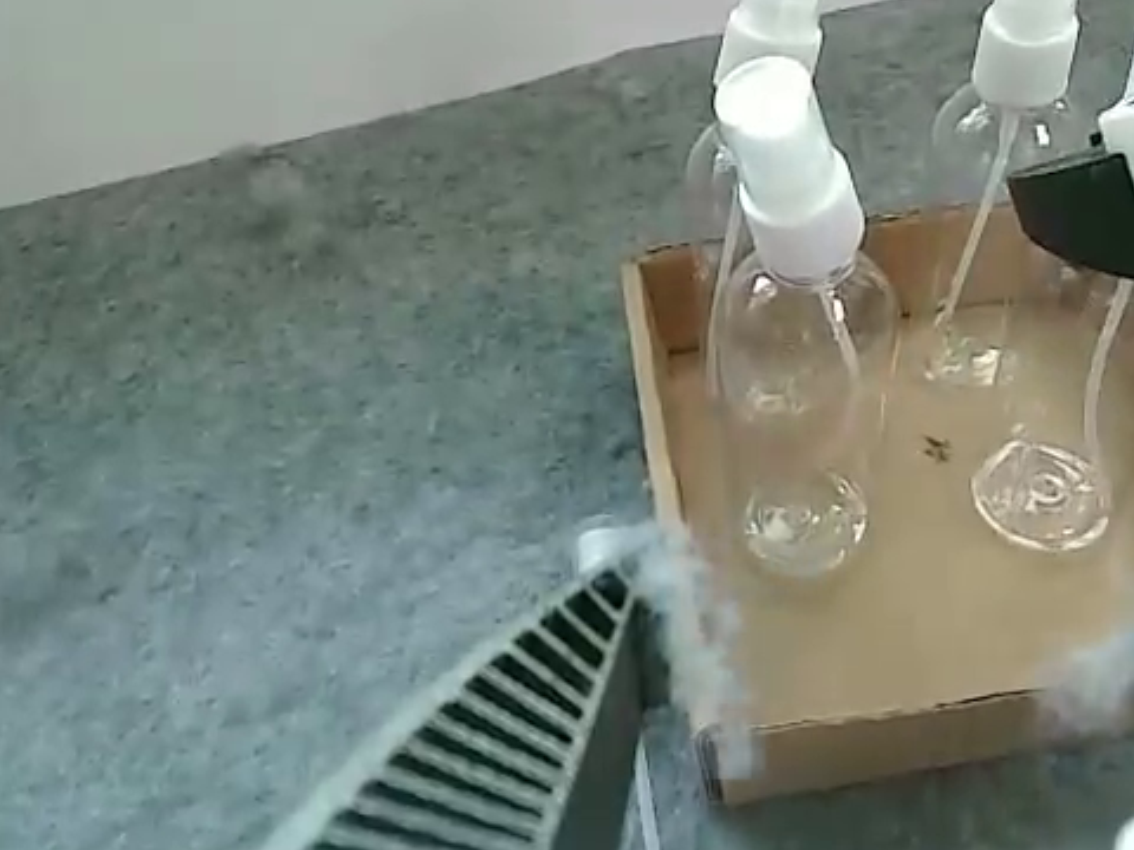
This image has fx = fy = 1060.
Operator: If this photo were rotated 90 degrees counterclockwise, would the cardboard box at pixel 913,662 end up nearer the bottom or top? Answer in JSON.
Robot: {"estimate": "top"}
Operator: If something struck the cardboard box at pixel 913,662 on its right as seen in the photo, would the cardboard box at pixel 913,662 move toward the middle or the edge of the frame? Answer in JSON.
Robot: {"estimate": "the middle"}
